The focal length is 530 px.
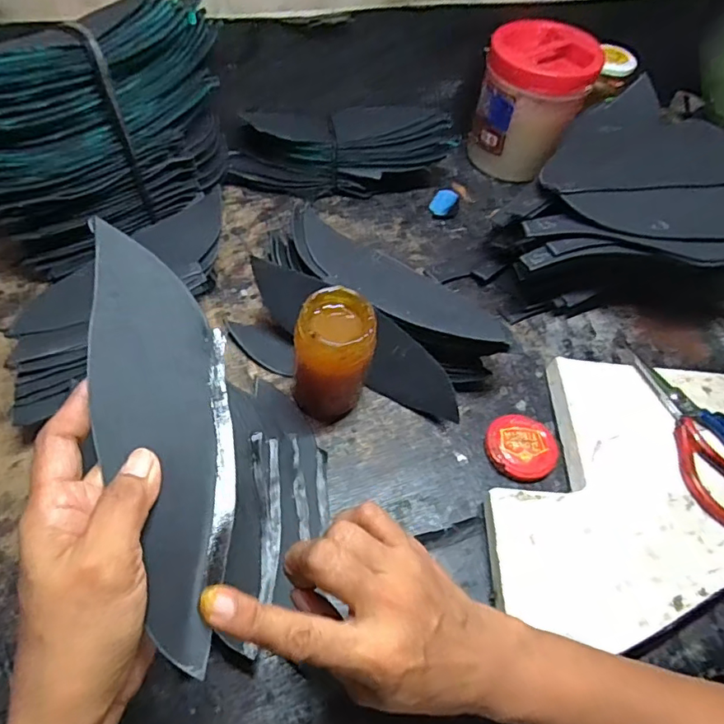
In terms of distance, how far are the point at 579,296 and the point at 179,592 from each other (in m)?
0.46

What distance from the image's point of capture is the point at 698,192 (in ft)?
1.81

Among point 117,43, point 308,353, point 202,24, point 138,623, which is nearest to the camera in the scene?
point 138,623

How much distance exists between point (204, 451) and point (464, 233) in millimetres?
460

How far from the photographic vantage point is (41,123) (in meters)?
0.41

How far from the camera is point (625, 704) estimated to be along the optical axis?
0.878ft

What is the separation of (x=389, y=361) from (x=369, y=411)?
47mm

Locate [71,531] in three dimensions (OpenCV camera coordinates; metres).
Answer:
(-0.119, 0.069, 0.207)

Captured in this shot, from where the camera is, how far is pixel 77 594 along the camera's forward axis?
0.635 ft

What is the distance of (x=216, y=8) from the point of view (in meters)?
0.53

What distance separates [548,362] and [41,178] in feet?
1.58

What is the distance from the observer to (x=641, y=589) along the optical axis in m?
0.38

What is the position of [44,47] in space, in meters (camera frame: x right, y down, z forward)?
(-0.237, -0.234, 0.394)

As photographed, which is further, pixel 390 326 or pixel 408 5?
pixel 408 5

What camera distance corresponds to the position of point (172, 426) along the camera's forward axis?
258mm

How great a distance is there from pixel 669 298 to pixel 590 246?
0.14 meters

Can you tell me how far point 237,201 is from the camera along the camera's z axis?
0.60m

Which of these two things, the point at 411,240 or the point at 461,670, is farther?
the point at 411,240

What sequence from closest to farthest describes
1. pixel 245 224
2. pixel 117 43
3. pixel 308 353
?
1. pixel 308 353
2. pixel 117 43
3. pixel 245 224

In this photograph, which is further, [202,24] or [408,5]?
[408,5]

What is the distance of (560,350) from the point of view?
20.99 inches

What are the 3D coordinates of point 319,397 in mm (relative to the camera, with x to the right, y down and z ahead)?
(-36, 30, 439)

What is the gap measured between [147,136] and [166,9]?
0.328 feet
